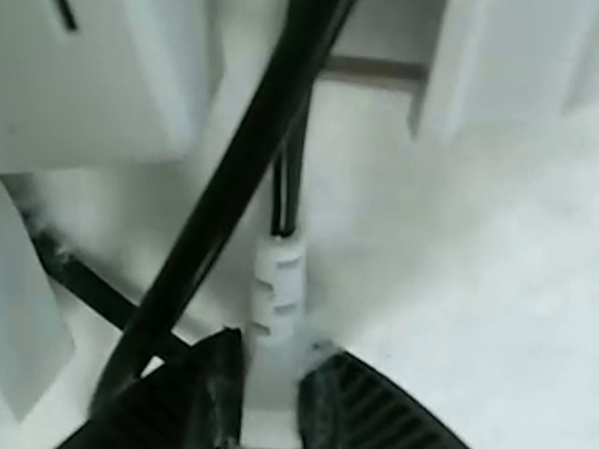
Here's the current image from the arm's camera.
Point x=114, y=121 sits 8.0 centimeters from the camera.
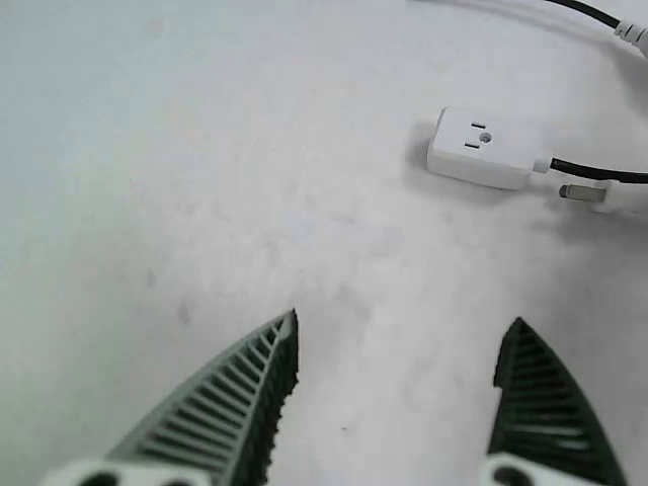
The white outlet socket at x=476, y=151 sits 21.7 centimeters from the camera.
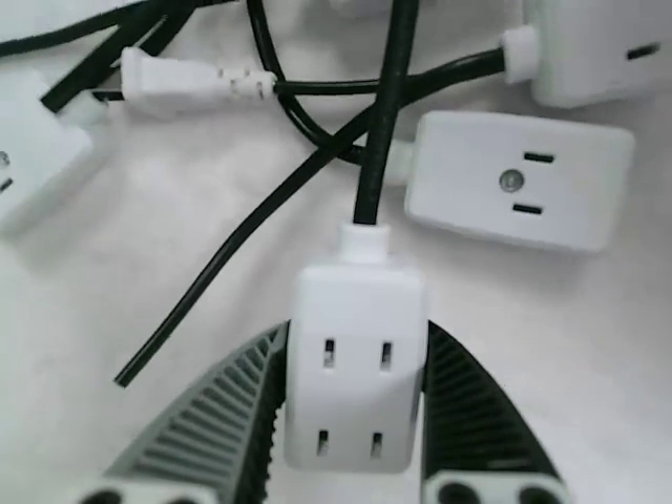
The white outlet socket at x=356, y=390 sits 10.4 centimeters from the camera.
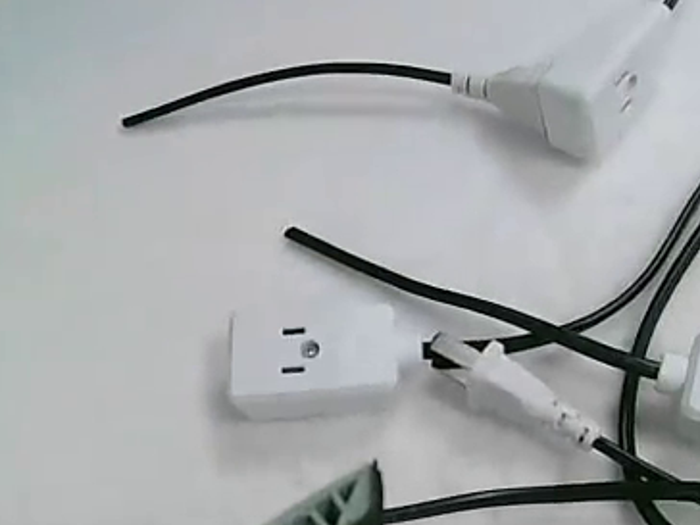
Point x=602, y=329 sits 25.2 centimeters from the camera.
